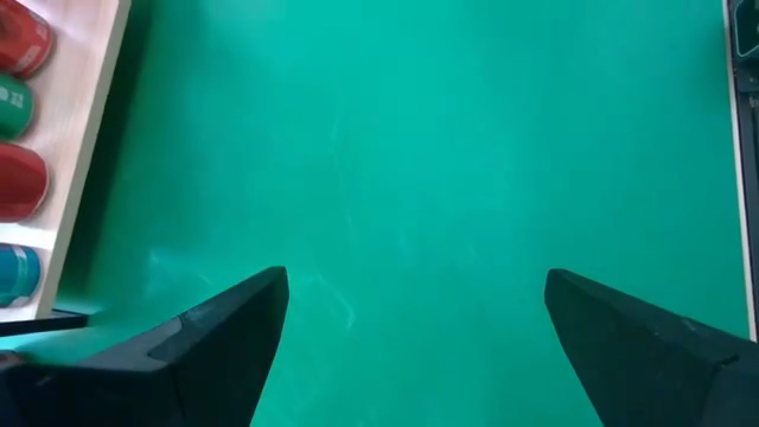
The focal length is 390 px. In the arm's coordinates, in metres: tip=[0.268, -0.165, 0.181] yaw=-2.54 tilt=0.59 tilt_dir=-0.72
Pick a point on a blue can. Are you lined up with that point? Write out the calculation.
Blue can: at (19, 259)
Spot straight below the gripper: (437, 297)
Gap right in the picture ≈ -0.319 m
Gap up in the picture ≈ 0.027 m
Picture right, in the arm's axes = (cos(yaw), sin(yaw)) = (cos(-2.54), sin(-2.54)) = (-0.824, -0.566)
Picture up, in the arm's axes = (-sin(yaw), cos(yaw)) = (0.566, -0.824)
Move = gap right × picture right + gap up × picture up = -0.319 × (-0.824, -0.566) + 0.027 × (0.566, -0.824) = (0.278, 0.158) m
Target = tip + move = (0.268, -0.165) + (0.278, 0.158) = (0.546, -0.007) m
Length of the move = √(0.278² + 0.158²) = 0.320 m
Lined up (within 0.02 m)? 0.320 ≥ 0.02, so no
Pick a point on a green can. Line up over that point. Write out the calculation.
Green can: at (21, 116)
Spot straight below the gripper: (437, 297)
Gap right in the picture ≈ -0.354 m
Gap up in the picture ≈ 0.153 m
Picture right, in the arm's axes = (cos(yaw), sin(yaw)) = (cos(-2.54), sin(-2.54)) = (-0.824, -0.566)
Picture up, in the arm's axes = (-sin(yaw), cos(yaw)) = (0.566, -0.824)
Move = gap right × picture right + gap up × picture up = -0.354 × (-0.824, -0.566) + 0.153 × (0.566, -0.824) = (0.378, 0.074) m
Target = tip + move = (0.268, -0.165) + (0.378, 0.074) = (0.646, -0.091) m
Length of the move = √(0.378² + 0.074²) = 0.385 m
Already lined up (within 0.02 m)? 0.385 ≥ 0.02, so no
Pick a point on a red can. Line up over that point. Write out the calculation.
Red can: at (27, 37)
Spot straight below the gripper: (437, 297)
Gap right in the picture ≈ -0.350 m
Gap up in the picture ≈ 0.223 m
Picture right, in the arm's axes = (cos(yaw), sin(yaw)) = (cos(-2.54), sin(-2.54)) = (-0.824, -0.566)
Picture up, in the arm's axes = (-sin(yaw), cos(yaw)) = (0.566, -0.824)
Move = gap right × picture right + gap up × picture up = -0.350 × (-0.824, -0.566) + 0.223 × (0.566, -0.824) = (0.415, 0.014) m
Target = tip + move = (0.268, -0.165) + (0.415, 0.014) = (0.683, -0.151) m
Length of the move = √(0.415² + 0.014²) = 0.415 m
Already lined up (within 0.02 m)? 0.415 ≥ 0.02, so no
